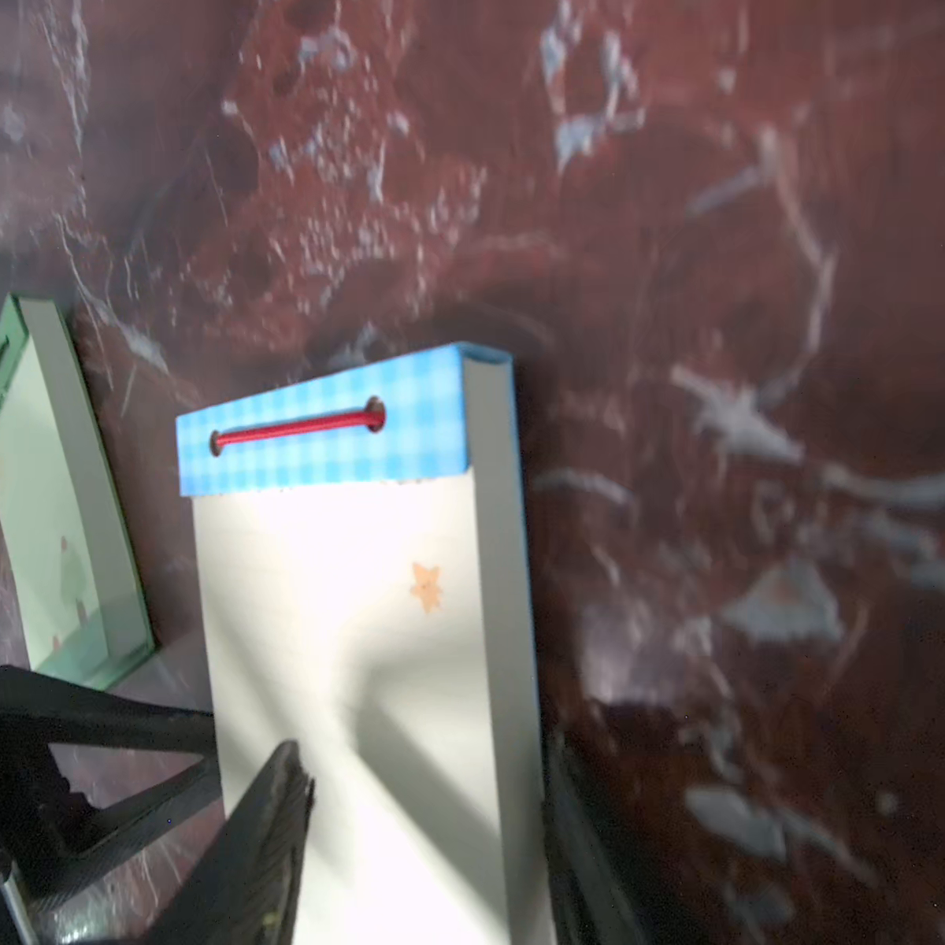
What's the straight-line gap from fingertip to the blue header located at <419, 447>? 0.054 meters.
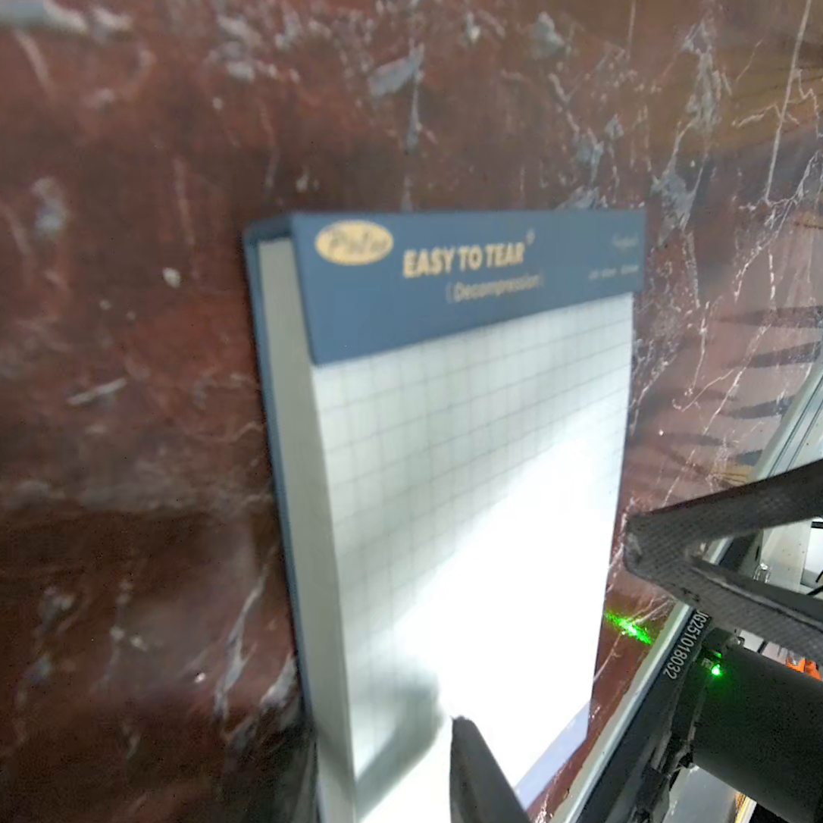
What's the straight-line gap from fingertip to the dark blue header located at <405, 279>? 0.077 meters.
